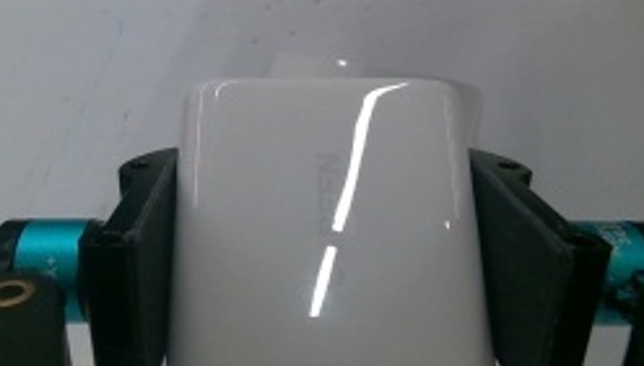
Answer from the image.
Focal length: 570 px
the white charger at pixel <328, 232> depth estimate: 7.6 centimeters
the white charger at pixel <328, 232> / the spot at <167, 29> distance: 25.4 centimeters
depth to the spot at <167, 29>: 29.9 centimeters
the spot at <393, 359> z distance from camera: 7.3 centimeters
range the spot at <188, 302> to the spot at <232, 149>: 2.2 centimeters
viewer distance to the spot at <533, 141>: 23.0 centimeters
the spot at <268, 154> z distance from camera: 8.0 centimeters
